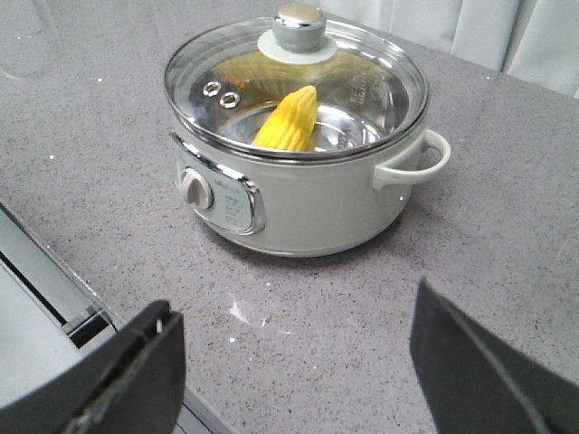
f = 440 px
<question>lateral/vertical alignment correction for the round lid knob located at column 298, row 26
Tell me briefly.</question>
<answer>It needs 0.005 m to the right and 0.080 m up.</answer>
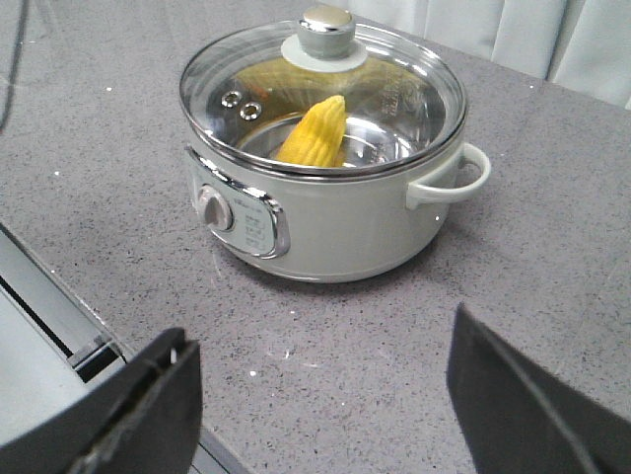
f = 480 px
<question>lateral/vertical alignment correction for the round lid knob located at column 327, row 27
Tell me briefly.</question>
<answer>It needs 0.006 m to the right and 0.082 m up.</answer>
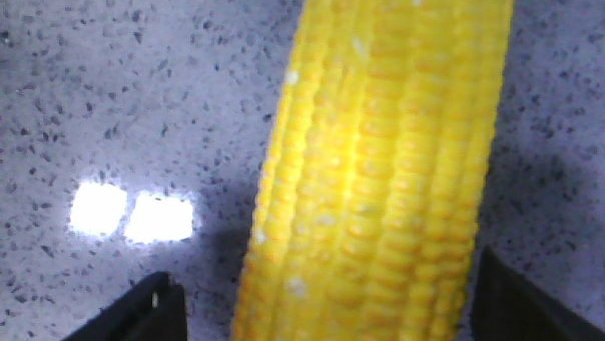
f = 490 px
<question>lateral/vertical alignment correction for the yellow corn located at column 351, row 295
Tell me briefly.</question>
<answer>It needs 0.004 m to the right and 0.012 m up.</answer>
